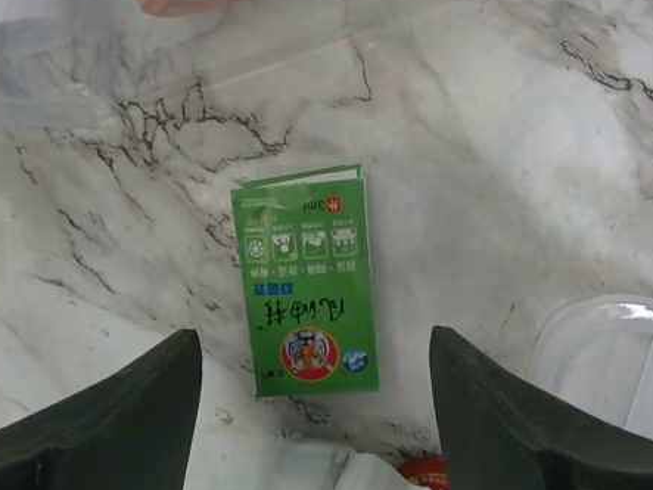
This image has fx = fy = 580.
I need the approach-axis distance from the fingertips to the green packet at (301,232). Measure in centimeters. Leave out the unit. 1.8
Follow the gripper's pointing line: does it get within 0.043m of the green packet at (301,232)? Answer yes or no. Yes.
